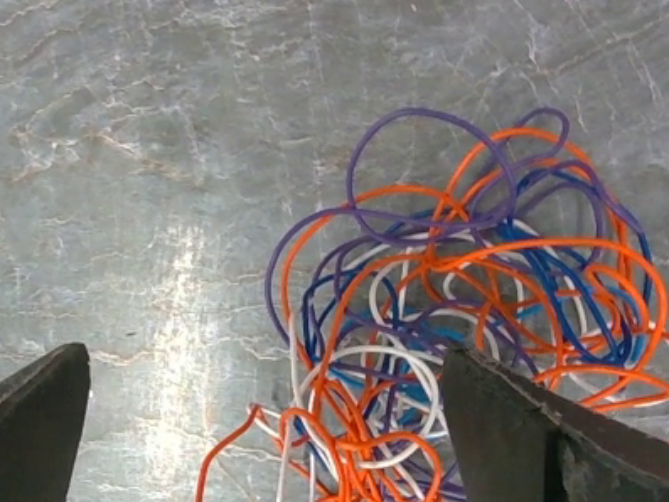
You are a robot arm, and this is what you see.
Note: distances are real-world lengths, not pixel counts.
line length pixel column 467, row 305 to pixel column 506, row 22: 10.0 cm
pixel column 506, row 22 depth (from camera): 23.9 cm
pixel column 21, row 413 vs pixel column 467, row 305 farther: Pixel column 467, row 305
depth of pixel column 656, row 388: 23.0 cm
